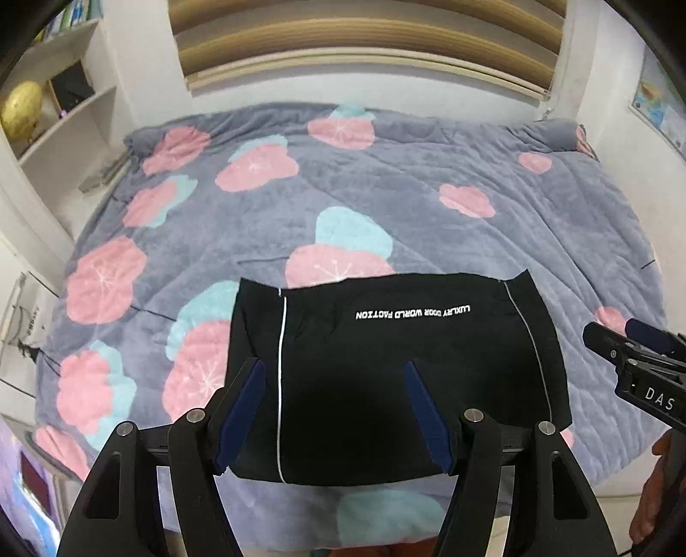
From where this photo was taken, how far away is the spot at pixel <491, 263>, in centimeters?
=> 46.9 cm
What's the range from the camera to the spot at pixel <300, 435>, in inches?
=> 10.6 in
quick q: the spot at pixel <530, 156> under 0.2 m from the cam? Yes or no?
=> No
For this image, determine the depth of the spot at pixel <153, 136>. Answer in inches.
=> 27.6 in
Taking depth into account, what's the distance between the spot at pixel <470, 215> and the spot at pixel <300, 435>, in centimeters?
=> 55.4 cm
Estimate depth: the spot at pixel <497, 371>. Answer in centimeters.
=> 29.4 cm
